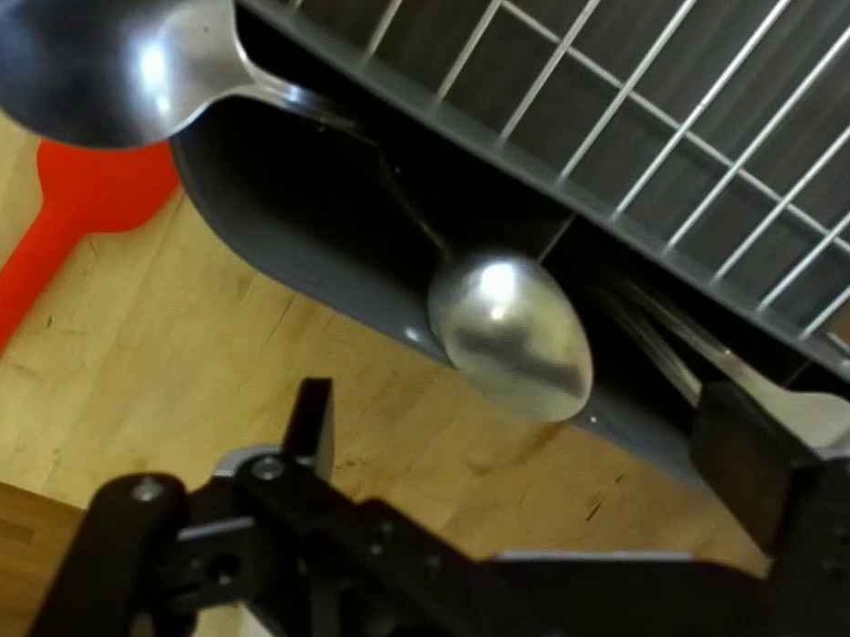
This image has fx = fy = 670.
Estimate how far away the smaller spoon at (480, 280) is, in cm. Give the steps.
True size ≈ 2.9 cm
Edge pixels: (430, 326), (513, 251)
Size in pixels = √((513 - 430)² + (326 - 251)²) = 112 px
Distance = focal length · true size / size in pixels = 670 · 2.9 / 112 = 17.3 cm
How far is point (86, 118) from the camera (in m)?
0.117
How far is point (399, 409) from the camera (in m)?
0.388
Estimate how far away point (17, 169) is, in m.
0.303
